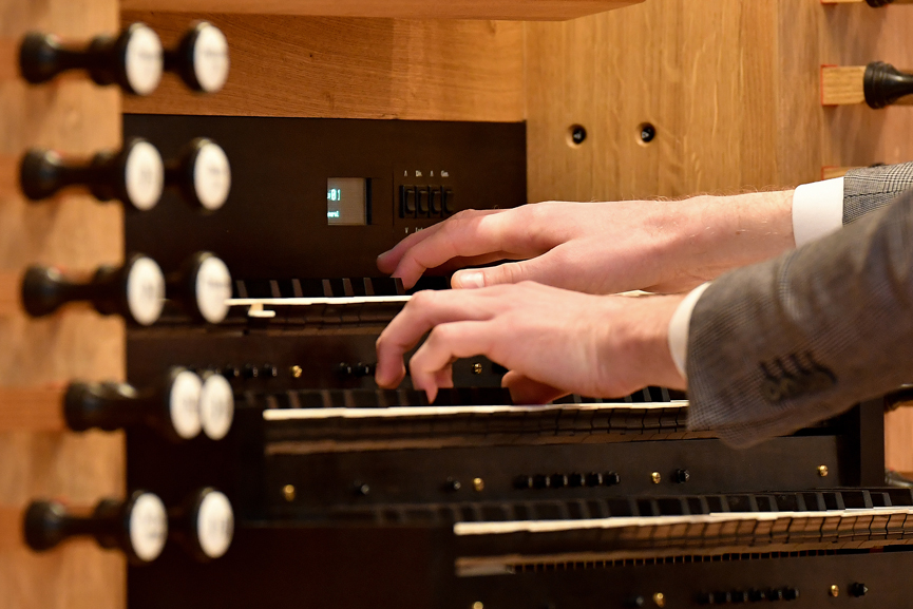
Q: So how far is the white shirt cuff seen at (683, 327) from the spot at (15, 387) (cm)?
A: 39.6 centimeters
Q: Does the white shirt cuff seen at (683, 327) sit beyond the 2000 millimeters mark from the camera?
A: no
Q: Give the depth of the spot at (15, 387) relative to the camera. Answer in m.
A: 1.102 meters
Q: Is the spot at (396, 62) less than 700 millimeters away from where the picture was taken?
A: no
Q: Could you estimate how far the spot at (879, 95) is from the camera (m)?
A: 1.583 meters
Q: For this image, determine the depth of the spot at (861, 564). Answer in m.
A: 1.223 meters
